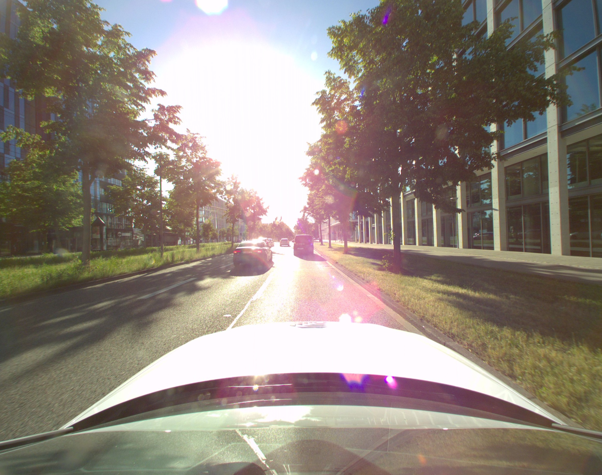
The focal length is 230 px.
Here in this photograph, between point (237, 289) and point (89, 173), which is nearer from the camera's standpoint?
point (237, 289)

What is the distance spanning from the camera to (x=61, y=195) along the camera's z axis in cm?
1767

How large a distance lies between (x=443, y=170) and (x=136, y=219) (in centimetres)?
3068

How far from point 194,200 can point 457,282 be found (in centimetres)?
1850

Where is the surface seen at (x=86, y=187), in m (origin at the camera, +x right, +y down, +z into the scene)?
(-8.54, -1.89, 8.78)

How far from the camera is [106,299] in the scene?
18.8 feet

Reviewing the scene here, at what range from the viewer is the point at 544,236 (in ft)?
50.1

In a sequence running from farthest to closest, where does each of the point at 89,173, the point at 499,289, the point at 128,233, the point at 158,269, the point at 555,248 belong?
the point at 128,233, the point at 555,248, the point at 158,269, the point at 89,173, the point at 499,289

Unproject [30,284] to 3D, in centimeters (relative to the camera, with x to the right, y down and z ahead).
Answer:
(-775, 135, 635)

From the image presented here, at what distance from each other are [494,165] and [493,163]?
7 centimetres

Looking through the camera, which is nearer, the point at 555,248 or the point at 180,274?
the point at 180,274

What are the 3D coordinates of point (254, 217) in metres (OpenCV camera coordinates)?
(-8.38, -3.02, 37.49)

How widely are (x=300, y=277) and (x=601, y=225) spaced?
680 inches

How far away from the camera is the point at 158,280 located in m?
8.25

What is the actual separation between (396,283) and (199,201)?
16.7m

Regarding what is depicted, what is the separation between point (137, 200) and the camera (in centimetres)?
2776

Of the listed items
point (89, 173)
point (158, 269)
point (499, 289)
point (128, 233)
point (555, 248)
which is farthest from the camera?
point (128, 233)

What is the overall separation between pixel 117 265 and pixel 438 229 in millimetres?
26328

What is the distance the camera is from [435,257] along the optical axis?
41.3ft

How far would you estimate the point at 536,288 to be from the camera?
18.2 feet

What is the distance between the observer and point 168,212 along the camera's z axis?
118 feet

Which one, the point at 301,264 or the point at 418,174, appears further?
the point at 301,264

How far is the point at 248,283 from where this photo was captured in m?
7.40
